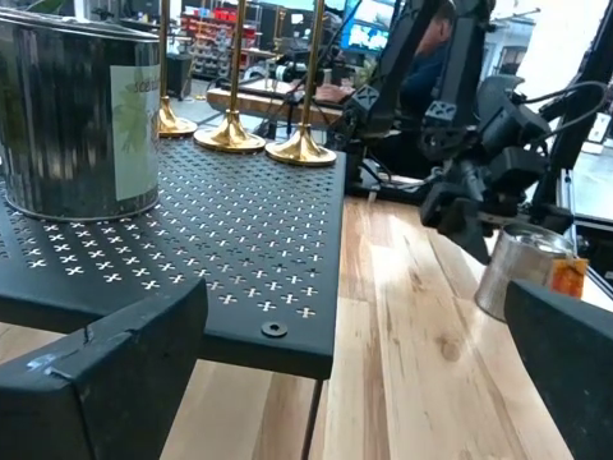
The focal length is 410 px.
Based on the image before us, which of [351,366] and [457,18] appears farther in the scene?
[457,18]

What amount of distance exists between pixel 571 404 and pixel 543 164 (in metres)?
0.479

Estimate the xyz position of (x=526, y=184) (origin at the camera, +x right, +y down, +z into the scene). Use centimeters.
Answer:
(26.8, -5.5, 49.2)

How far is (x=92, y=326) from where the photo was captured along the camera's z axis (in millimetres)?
78

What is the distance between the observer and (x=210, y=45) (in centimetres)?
338.8

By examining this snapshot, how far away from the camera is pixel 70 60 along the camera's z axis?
0.607ft

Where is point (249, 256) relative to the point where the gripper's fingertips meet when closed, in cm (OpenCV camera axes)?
(-4.2, -0.7, 9.4)

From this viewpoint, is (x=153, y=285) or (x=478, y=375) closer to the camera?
(x=153, y=285)

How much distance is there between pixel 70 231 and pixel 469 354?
1.105ft

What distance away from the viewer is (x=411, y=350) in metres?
0.370

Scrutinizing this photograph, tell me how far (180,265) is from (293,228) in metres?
0.075

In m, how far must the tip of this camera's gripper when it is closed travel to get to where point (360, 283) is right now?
0.366

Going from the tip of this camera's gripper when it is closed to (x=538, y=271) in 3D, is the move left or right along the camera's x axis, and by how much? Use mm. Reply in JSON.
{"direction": "right", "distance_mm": 223}

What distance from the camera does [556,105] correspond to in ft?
2.212

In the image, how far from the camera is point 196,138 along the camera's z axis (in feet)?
1.262

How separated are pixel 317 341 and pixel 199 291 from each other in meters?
0.060

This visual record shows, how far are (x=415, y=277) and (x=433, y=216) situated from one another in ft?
0.263

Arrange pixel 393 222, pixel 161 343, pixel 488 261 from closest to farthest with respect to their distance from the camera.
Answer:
pixel 161 343 < pixel 488 261 < pixel 393 222

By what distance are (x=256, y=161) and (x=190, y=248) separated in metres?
0.168

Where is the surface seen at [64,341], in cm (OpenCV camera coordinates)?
(-4.1, 1.9, 7.2)

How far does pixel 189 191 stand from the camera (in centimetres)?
27.4

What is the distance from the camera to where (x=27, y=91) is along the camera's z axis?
18.8cm

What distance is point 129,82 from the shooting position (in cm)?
20.3

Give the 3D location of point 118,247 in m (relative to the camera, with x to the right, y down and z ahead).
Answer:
(-0.087, 0.008, 0.193)

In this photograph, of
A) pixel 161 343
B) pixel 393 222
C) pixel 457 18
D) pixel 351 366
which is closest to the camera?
pixel 161 343

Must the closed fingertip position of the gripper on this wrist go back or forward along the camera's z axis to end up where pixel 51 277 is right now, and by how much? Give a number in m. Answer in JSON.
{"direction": "forward", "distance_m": 0.054}
